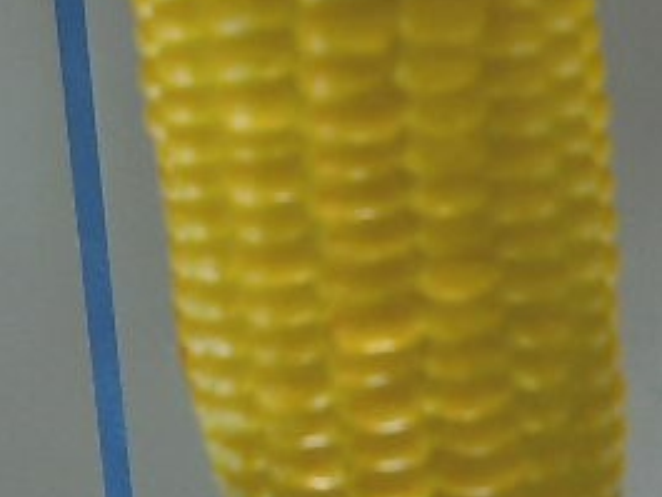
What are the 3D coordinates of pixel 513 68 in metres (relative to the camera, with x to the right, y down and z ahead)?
(0.017, -0.017, 0.106)

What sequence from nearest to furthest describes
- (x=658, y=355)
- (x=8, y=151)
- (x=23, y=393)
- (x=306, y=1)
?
1. (x=306, y=1)
2. (x=658, y=355)
3. (x=8, y=151)
4. (x=23, y=393)

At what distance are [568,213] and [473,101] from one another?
0.015 meters

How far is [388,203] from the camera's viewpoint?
0.106 m

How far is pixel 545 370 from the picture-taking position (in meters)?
0.114

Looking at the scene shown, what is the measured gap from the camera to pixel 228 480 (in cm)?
12.4

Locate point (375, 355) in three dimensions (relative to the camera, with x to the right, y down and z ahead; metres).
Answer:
(0.004, 0.010, 0.110)

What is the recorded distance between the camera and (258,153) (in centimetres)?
10.7

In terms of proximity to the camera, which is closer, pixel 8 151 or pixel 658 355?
pixel 658 355

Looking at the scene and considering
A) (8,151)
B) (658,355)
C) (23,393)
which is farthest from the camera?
(23,393)

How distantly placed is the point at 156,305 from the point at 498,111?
0.904 ft

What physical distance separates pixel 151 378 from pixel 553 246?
284mm

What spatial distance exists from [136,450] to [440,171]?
11.95 inches

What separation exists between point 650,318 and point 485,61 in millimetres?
246

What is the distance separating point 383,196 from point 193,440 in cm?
29.0

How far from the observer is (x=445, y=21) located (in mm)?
103

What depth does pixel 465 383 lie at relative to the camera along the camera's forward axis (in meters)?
0.111

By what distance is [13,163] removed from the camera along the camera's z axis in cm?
36.5

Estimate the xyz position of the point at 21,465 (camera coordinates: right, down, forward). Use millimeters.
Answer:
(-106, 74, 403)

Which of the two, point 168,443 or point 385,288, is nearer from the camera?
point 385,288

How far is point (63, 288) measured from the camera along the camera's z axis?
1.235 feet

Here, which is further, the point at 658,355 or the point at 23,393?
the point at 23,393

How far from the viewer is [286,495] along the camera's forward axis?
0.385 feet
